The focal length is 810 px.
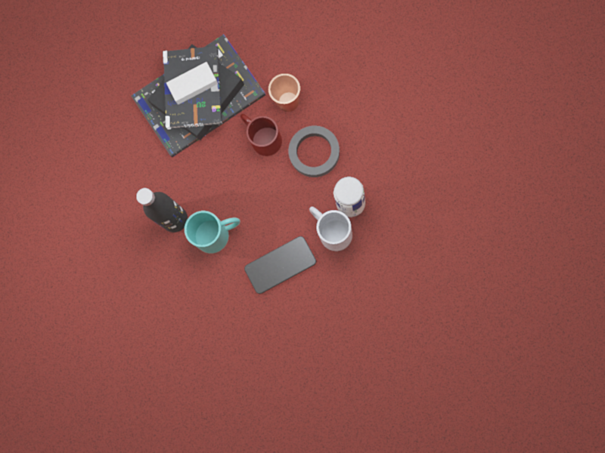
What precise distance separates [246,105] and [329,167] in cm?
23.6

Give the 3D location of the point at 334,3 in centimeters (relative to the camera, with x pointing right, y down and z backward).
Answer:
(7.2, -50.3, -182.2)

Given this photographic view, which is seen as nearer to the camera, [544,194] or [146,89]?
[544,194]

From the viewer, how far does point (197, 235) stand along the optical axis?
1749 millimetres

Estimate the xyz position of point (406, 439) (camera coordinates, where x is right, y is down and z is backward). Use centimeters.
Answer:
(21.0, 43.1, -163.6)

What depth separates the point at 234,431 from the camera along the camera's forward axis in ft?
5.48

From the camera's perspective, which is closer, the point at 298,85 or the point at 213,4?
the point at 298,85

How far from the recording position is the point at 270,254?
1.72 metres

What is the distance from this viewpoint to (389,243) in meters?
1.71

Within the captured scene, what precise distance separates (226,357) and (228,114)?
1.737 ft

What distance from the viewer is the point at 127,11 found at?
6.121ft

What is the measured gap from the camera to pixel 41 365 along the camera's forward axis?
68.25 inches

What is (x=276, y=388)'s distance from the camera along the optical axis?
5.506 ft

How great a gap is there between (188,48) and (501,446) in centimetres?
106.5

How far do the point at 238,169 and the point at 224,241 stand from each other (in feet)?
0.55

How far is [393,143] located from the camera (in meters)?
1.75

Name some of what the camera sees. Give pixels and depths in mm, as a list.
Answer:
- box (192, 83): 1722 mm
- book (200, 103): 1737 mm
